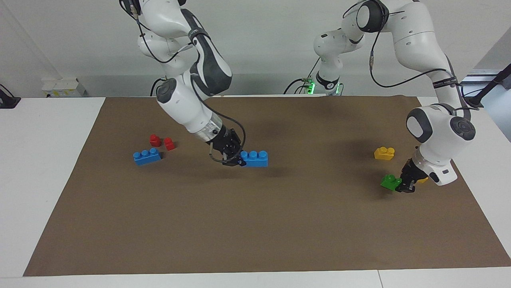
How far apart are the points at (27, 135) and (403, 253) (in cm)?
157.5
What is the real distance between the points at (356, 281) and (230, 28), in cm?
153.3
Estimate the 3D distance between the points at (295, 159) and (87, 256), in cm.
81.5
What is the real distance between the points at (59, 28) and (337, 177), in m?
1.881
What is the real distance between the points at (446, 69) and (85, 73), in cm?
216.5
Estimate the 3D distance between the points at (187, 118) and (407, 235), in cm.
84.0
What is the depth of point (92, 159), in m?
1.011
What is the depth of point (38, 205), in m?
0.894
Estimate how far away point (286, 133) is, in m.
1.108
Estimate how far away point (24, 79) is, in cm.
183.4
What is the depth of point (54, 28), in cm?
154.7
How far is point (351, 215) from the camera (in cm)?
89.7
